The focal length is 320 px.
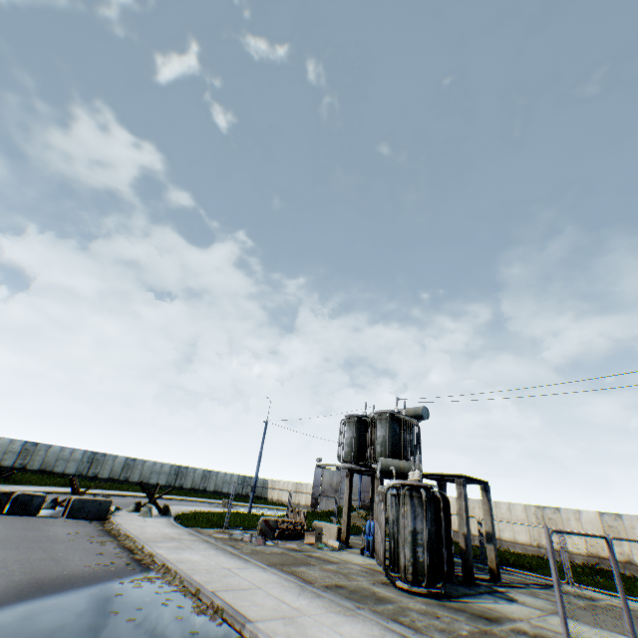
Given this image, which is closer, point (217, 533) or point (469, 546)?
point (469, 546)

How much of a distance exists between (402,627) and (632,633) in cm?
471

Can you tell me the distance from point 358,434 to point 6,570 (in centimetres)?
1480

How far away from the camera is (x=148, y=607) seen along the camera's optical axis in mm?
6395

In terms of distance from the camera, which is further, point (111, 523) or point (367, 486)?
point (367, 486)

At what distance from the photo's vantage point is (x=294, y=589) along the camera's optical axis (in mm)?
8133

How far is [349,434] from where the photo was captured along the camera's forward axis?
61.5 feet

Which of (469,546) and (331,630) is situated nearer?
(331,630)

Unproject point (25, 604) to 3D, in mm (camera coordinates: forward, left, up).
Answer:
(5797, 5335, -5190)

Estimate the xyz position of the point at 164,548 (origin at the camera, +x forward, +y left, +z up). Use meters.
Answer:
(10.54, 5.09, -7.59)

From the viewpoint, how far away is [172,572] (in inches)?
331

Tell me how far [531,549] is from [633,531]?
694 cm

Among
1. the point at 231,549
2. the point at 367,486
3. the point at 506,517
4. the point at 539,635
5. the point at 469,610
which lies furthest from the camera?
the point at 367,486

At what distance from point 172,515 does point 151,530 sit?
652 cm

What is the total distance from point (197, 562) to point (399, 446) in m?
10.9

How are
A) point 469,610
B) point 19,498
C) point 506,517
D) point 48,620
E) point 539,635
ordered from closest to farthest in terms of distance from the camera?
point 48,620, point 539,635, point 469,610, point 19,498, point 506,517

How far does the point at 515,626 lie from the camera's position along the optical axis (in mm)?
7703

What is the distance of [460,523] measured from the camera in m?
12.6

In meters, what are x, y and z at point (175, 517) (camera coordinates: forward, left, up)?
(18.53, 8.31, -11.55)

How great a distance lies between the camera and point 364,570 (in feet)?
37.6

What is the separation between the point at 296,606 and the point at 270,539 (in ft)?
31.4

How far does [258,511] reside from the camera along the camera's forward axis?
99.6 feet

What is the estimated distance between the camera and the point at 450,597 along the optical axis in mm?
9469
